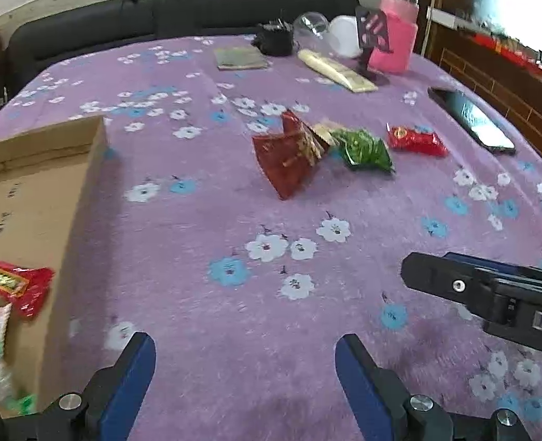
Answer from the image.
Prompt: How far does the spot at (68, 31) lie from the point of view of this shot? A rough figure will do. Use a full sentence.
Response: Looking through the camera, the spot at (68, 31) is about 42 inches away.

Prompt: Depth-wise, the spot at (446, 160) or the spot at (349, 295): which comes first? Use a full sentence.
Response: Of the spot at (446, 160) and the spot at (349, 295), nearest the camera position is the spot at (349, 295).

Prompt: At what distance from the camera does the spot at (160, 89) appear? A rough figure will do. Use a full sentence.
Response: Relative to the camera, the spot at (160, 89) sits at a depth of 15 inches.

